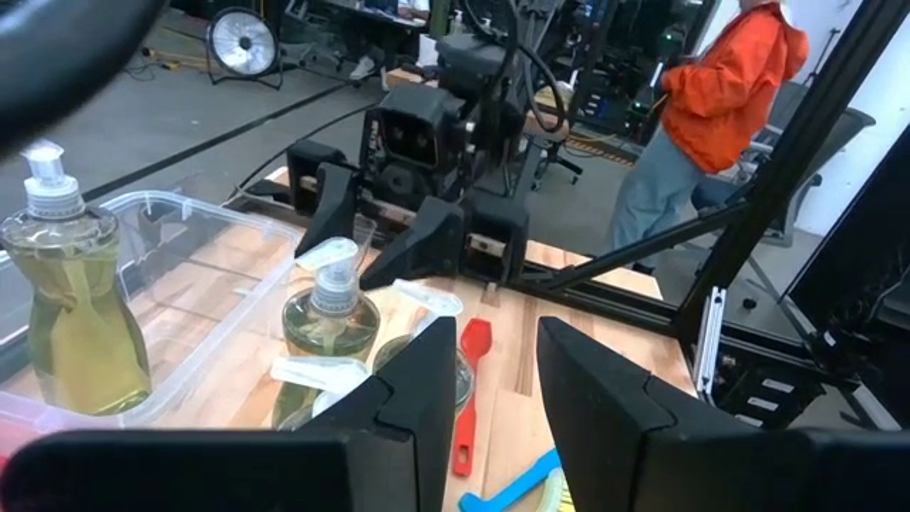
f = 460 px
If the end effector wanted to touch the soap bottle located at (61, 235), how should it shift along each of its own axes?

Left 27.2 centimetres, down 3.1 centimetres, forward 19.0 centimetres

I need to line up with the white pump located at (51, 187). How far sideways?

Left 27.3 centimetres

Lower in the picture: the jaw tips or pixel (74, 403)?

Pixel (74, 403)

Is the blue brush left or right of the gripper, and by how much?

Right 6.6 centimetres

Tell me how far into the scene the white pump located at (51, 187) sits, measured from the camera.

About 29.4 centimetres

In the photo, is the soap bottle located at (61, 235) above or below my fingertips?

Above

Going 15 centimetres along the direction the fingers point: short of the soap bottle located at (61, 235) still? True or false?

True

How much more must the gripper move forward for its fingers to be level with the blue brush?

About 26.2 centimetres

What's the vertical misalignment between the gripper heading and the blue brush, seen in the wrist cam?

Down 30.4 centimetres

